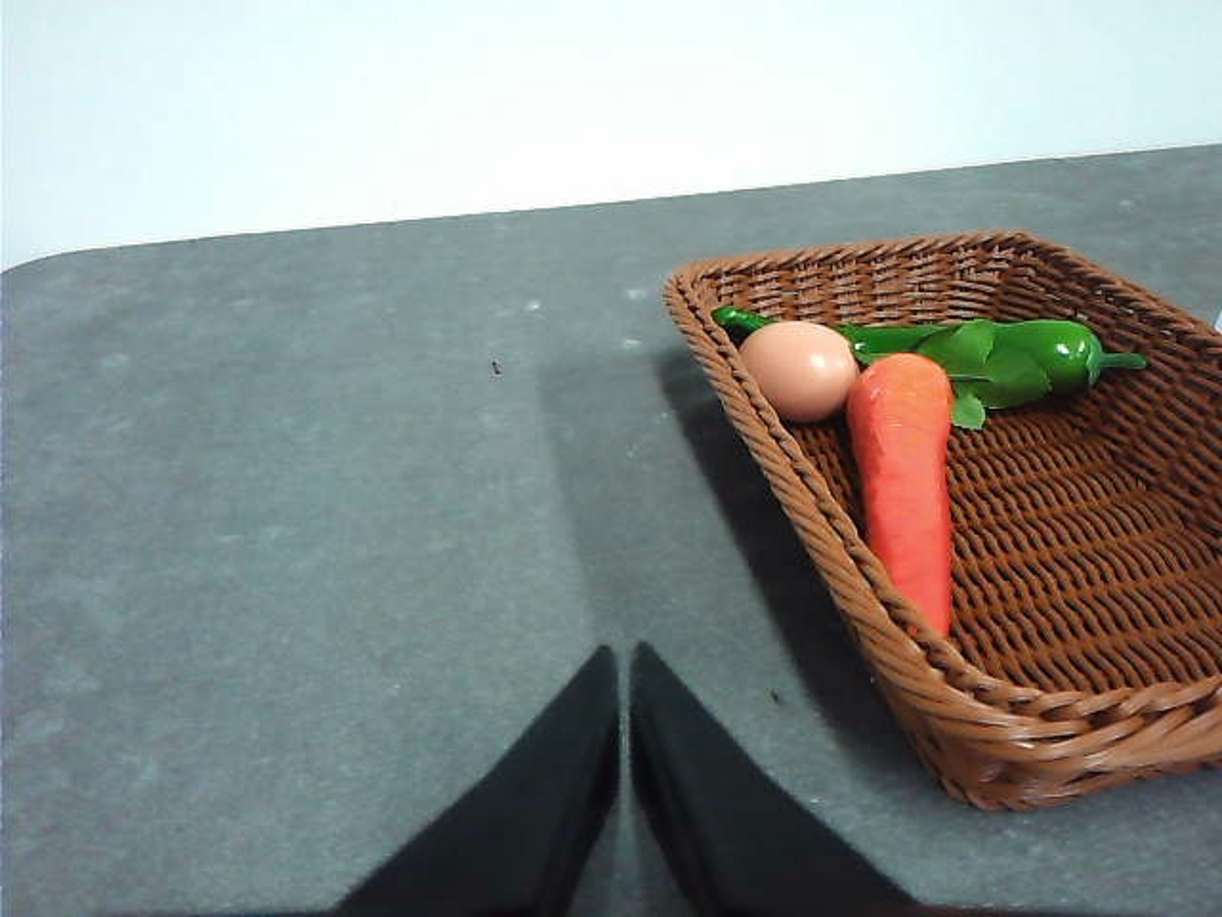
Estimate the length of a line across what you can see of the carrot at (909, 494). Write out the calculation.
Real span ~ 2.9 cm
Edges: (863, 494), (948, 494)
Span in the image = 948 - 863 = 85 px
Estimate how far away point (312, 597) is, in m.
0.334
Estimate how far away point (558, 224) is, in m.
0.716
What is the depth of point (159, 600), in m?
0.335
